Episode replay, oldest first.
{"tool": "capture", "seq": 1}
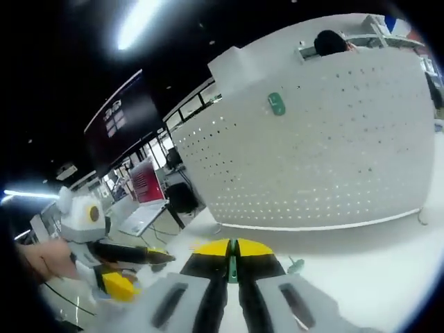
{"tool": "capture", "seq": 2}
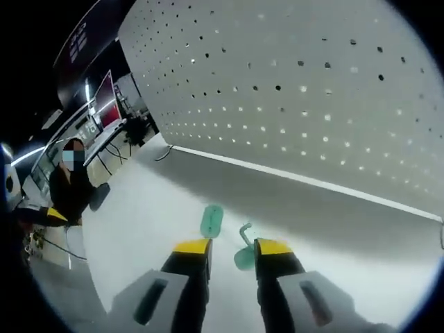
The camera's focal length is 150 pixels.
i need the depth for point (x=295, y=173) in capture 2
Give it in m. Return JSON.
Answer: {"value_m": 0.191}
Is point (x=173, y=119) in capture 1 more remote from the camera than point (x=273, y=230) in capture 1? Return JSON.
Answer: {"value": true}
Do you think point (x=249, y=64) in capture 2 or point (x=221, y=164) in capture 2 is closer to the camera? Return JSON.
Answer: {"value": "point (x=249, y=64) in capture 2"}
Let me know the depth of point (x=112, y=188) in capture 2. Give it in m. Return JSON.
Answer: {"value_m": 0.329}
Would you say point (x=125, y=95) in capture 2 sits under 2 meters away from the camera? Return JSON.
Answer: {"value": false}
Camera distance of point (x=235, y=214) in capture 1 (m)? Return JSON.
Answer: {"value_m": 0.456}
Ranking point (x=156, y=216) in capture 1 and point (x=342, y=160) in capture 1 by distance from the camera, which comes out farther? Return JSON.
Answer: {"value": "point (x=156, y=216) in capture 1"}
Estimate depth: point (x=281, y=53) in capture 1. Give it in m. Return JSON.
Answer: {"value_m": 1.906}
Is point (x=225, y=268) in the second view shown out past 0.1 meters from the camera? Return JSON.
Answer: {"value": true}
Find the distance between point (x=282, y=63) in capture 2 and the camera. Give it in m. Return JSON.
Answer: {"value_m": 0.101}
